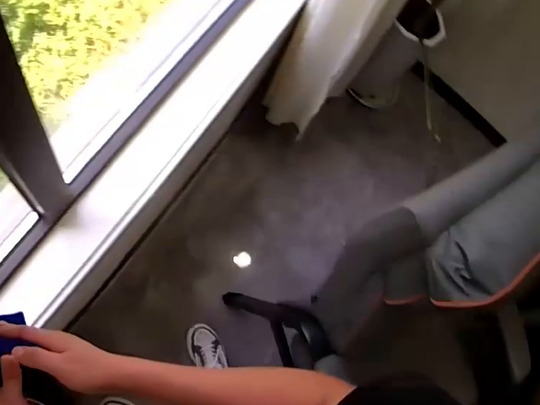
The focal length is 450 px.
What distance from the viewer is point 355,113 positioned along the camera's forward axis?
1.835 metres

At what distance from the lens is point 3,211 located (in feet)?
2.624

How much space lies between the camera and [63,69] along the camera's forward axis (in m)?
5.039

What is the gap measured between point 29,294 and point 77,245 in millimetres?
140

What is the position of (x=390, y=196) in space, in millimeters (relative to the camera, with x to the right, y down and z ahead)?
(478, -15, 1719)

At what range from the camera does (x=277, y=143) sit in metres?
1.750

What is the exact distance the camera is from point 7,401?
1.279ft

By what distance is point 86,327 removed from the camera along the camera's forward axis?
1.332 m

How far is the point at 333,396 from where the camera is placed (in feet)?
1.492

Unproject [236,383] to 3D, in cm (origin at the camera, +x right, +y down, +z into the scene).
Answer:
(-2.5, 19.1, 45.0)

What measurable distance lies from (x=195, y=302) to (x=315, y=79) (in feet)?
2.713

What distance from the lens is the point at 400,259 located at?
2.235 ft

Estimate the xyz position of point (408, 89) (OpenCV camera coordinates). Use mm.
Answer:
(627, -458, 1849)

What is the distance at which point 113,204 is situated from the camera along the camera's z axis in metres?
0.862
